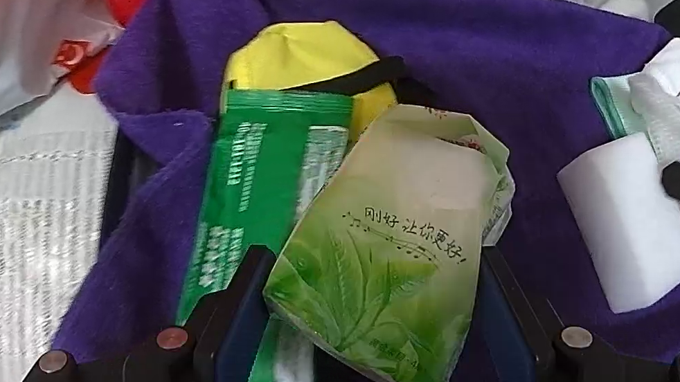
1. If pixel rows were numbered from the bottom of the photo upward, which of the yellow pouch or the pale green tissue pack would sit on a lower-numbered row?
the pale green tissue pack
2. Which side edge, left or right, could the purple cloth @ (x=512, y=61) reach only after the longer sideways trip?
left
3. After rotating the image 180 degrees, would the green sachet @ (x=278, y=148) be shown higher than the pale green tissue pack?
no
